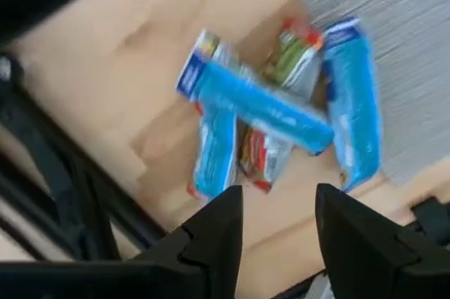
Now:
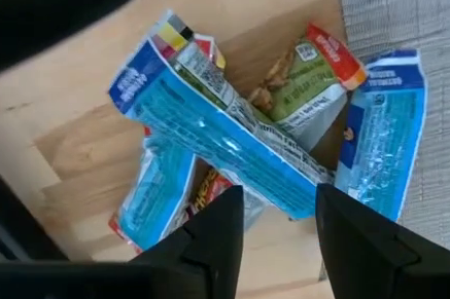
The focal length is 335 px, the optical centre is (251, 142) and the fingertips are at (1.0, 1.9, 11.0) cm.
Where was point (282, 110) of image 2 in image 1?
[282, 75]
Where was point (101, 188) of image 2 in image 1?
[177, 166]
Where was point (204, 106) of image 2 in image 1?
[235, 81]
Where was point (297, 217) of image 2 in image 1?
[313, 149]
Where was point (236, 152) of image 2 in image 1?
[261, 109]
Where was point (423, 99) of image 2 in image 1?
[366, 44]
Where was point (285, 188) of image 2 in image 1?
[299, 128]
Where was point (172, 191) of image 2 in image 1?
[225, 149]
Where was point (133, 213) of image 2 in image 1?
[204, 171]
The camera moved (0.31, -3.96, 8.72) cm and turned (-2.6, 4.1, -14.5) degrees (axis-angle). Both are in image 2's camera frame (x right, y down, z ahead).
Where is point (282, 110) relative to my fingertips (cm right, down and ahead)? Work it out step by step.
In image 1: (282, 75)
Lens distortion: small
Corrected for the turn = (282, 75) rotated by (2.6, -4.1, 14.5) degrees = (276, 67)
Parallax in y = 67 − 110 = -43 px
Pixels from centre = 67 − 142 = -75 px
Depth = (focal length × move down − pixels from centre × move ahead) / parallax = (335 × (-3.96) − (-75) × 8.72) / (-43) = (-1326.6 − (-654)) / (-43) = -672.6 / (-43) = 15.6 cm
Right of the camera = (x − centre x) × depth / focal length = (282 − 251) × 15.6 / 335 = 1.4 cm
Down from the camera = (y − centre y) × depth / focal length = (110 − 142) × 15.6 / 335 = -1.5 cm
Offset = (right, down, depth) − fingertips = (1.4, -1.5, 15.6) − (1.0, 1.9, 11.0) = (0.4, -3.4, 4.6) cm
If I closed now, would that point be between the fingertips? no
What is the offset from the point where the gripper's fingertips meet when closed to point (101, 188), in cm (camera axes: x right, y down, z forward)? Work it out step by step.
In image 1: (177, 166)
Lens distortion: small
Corrected for the turn = (177, 166) rotated by (2.6, -4.1, 14.5) degrees = (150, 129)
Parallax in y = 129 − 188 = -59 px
Pixels from centre = 129 − 142 = -13 px
Depth = (focal length × move down − pixels from centre × move ahead) / parallax = (335 × (-3.96) − (-13) × 8.72) / (-59) = (-1326.6 − (-113.36)) / (-59) = -1213.24 / (-59) = 20.6 cm
Right of the camera = (x − centre x) × depth / focal length = (101 − 251) × 20.6 / 335 = -9.2 cm
Down from the camera = (y − centre y) × depth / focal length = (188 − 142) × 20.6 / 335 = 2.8 cm
Offset = (right, down, depth) − fingertips = (-9.2, 2.8, 20.6) − (1.0, 1.9, 11.0) = (-10.2, 0.9, 9.6) cm
If I closed now, would that point be between the fingertips? no
